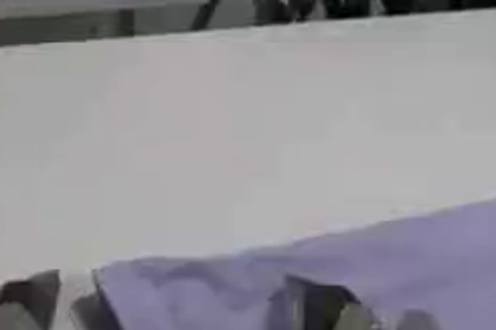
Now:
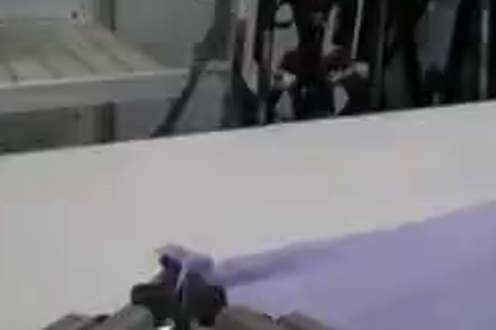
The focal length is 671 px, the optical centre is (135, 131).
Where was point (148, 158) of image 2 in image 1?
[184, 52]
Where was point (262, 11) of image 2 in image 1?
out of view
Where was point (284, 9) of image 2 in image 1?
out of view
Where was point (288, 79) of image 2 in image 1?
out of view
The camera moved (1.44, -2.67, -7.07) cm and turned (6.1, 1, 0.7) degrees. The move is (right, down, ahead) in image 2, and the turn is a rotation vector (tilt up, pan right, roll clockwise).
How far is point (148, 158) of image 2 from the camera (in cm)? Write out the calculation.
In image 1: (184, 52)
Lens distortion: small
With the camera's turn undone = (184, 52) rotated by (-6.1, -1, -0.7) degrees = (171, 123)
Parallax in y = 123 - 158 = -35 px
Pixels from centre = 123 - 131 = -8 px
Depth = (focal length × move down - pixels from centre × move ahead) / parallax = (671 × (-2.67) - (-8) × (-7.07)) / (-35) = (-1791.57 - 56.56) / (-35) = -1848.13 / (-35) = 52.8 cm
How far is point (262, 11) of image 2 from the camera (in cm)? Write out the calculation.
In image 1: out of view, so can't triangulate
Estimated depth ≈ 116.7 cm
